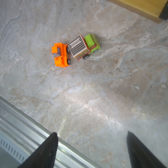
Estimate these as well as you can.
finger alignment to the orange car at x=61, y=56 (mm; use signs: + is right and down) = (-59, -49)
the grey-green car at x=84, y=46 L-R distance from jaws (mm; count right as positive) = -12
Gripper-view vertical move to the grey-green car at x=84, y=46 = up
